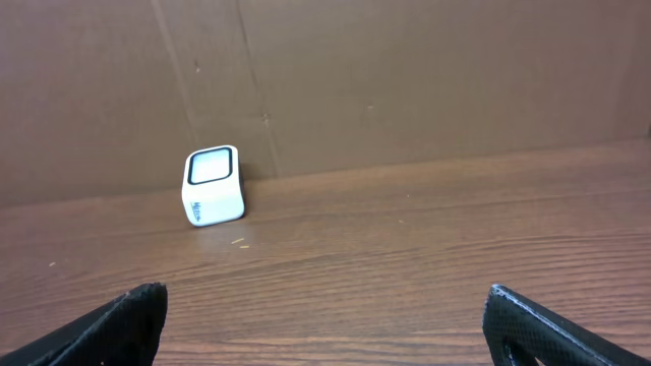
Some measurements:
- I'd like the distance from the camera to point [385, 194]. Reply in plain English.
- It's about 0.53 m away.
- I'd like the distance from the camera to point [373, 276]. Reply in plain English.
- It's about 0.37 m away.
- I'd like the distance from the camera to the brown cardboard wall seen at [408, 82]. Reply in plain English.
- It's about 0.56 m away.
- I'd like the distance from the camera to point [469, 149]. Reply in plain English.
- It's about 0.61 m away.
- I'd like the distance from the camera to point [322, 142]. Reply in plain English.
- It's about 0.62 m away.
